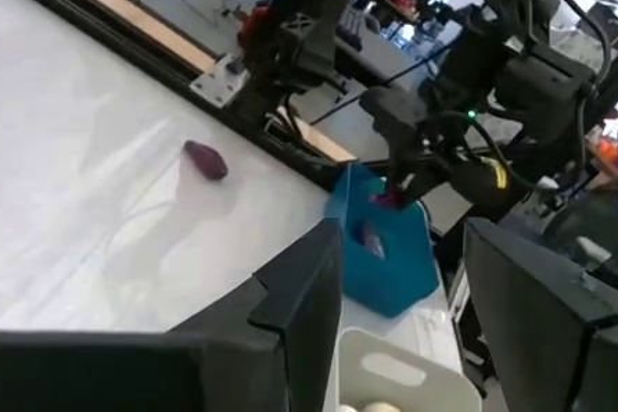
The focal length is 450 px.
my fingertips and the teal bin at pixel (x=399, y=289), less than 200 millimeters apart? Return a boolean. False
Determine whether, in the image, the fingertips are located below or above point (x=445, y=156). Below
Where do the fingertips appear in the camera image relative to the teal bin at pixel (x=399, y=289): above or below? Above
